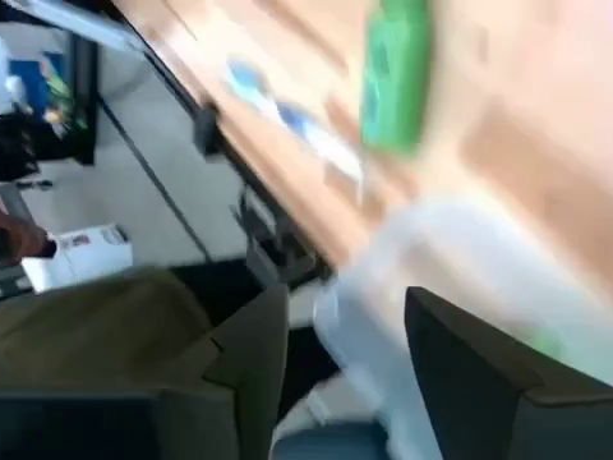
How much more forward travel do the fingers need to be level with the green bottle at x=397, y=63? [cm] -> approximately 16 centimeters
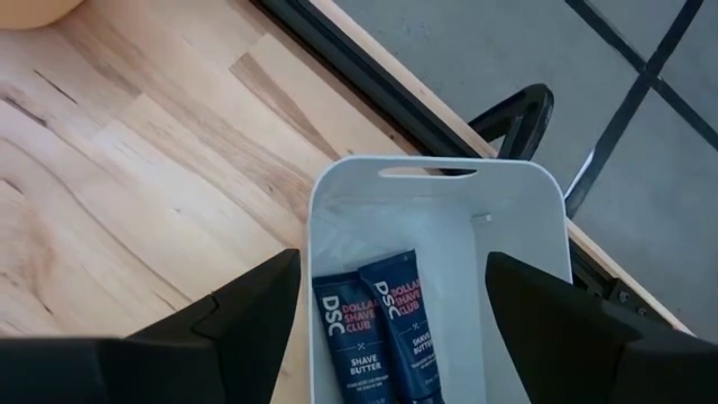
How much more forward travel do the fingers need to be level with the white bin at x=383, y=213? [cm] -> approximately 14 centimeters
